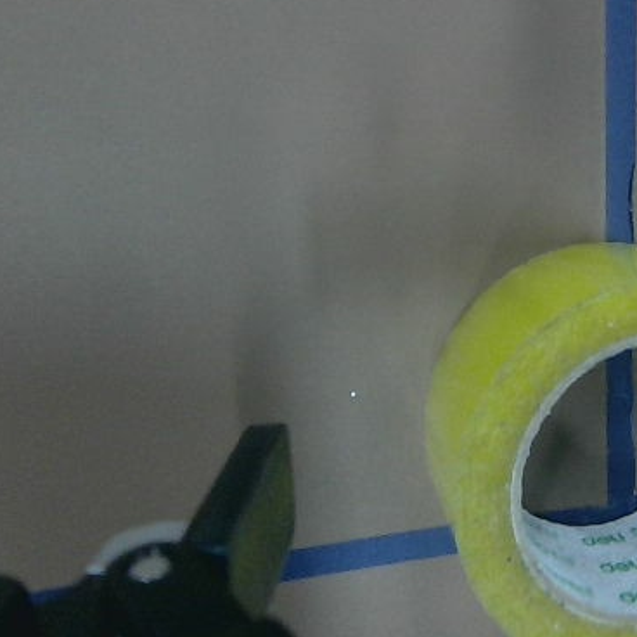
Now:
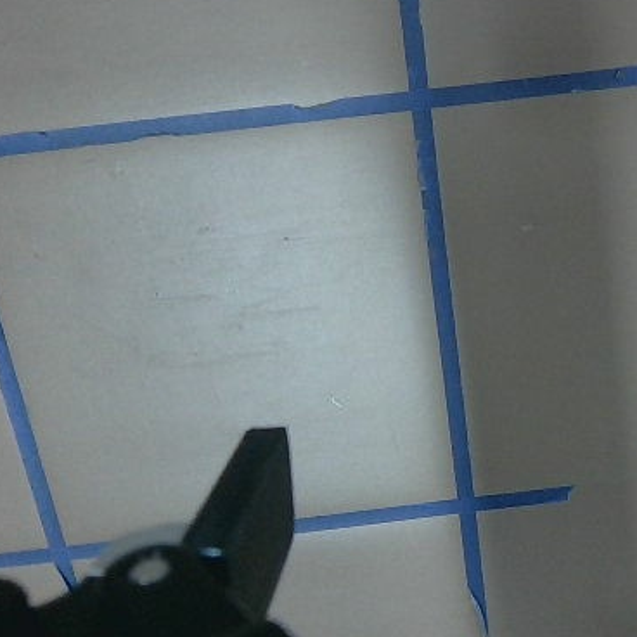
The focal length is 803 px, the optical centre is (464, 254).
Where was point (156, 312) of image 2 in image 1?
out of view
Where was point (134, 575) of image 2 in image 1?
on the gripper
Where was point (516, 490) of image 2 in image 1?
out of view
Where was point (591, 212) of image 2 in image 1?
out of view
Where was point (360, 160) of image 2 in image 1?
out of view
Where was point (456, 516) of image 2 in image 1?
out of view
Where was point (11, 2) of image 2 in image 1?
out of view
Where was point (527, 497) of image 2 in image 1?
out of view
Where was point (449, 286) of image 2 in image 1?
out of view
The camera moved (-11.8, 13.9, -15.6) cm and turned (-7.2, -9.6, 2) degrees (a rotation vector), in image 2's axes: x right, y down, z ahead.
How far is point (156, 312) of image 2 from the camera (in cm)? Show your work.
Same point in image 1: out of view, so can't triangulate
Estimated depth ≈ 42.1 cm
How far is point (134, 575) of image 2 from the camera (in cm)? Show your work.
Same point in image 1: it moves with the camera, so can't triangulate
Estimated depth ≈ 9.6 cm
